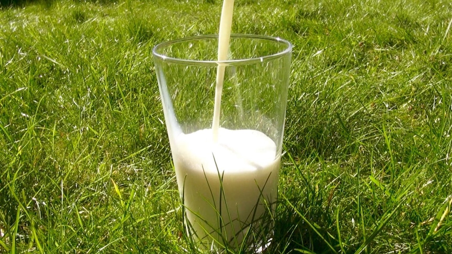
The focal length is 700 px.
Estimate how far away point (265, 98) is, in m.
0.42
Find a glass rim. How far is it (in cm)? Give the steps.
Location: (223, 62)
Opposite edges: (152, 52), (292, 47)
Apparent span = sqrt((292 - 152)^2 + (52 - 47)^2) = 140 px
True span ≈ 8.4 cm
Distance = focal length * true span / apparent span = 700 * 8.4 / 140 = 42.0 cm
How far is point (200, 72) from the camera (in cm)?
39.7
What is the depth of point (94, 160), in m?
0.54
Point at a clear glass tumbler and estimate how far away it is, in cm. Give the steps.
Location: (239, 140)
Opposite edges: (217, 36), (231, 248)
Apparent span = sqrt((231 - 217)^2 + (248 - 36)^2) = 212 px
True span ≈ 13.2 cm
Distance = focal length * true span / apparent span = 700 * 13.2 / 212 = 43.6 cm
